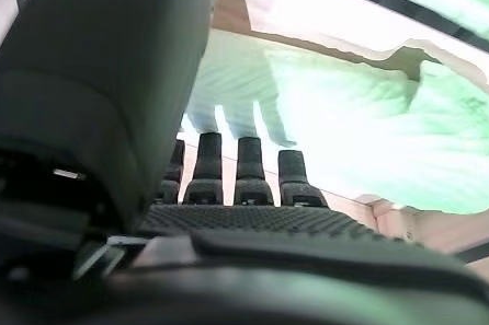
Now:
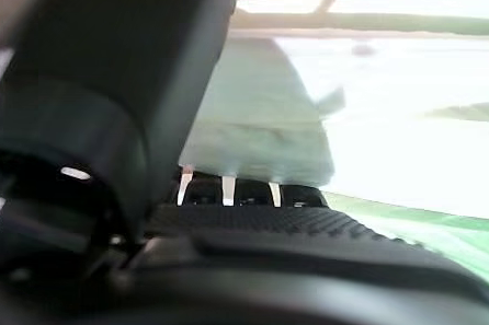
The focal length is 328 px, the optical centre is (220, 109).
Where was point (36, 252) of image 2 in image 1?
on the gripper
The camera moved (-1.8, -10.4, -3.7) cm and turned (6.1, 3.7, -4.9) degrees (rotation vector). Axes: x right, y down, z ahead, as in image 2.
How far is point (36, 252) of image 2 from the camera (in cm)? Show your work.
Match in image 1: it moves with the camera, so can't triangulate
Depth ≈ 4.9 cm
